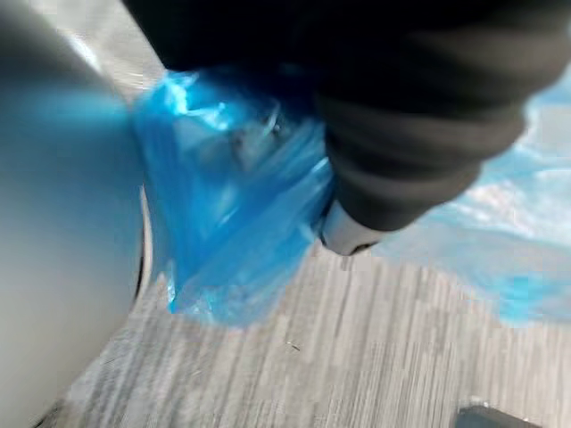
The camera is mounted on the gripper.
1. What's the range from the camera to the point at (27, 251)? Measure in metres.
0.126
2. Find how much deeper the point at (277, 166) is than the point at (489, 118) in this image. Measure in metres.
0.048
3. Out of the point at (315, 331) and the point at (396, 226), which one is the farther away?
point at (315, 331)
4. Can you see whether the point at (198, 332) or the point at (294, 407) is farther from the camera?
point at (294, 407)
